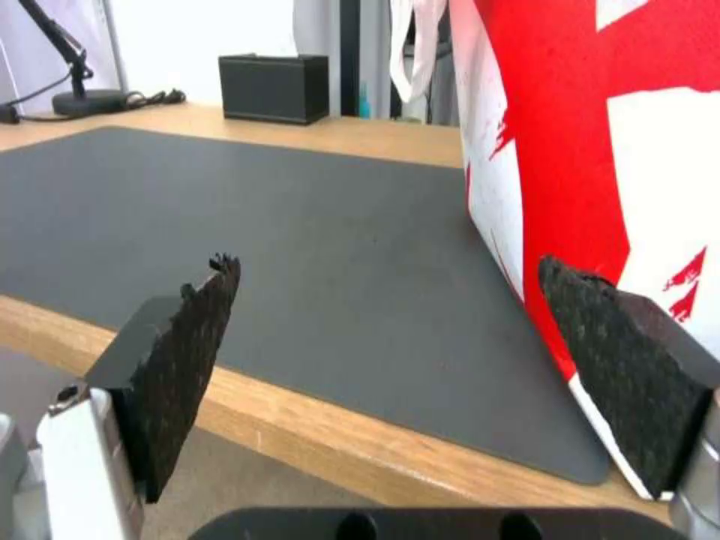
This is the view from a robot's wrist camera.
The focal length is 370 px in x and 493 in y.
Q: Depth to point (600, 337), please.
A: 0.098 m.
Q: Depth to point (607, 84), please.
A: 0.157 m.
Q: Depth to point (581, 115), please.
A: 0.170 m.
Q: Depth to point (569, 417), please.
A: 0.197 m.
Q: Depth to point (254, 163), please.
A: 0.536 m.
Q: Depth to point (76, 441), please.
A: 0.067 m.
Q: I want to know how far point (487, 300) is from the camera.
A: 0.279 m.
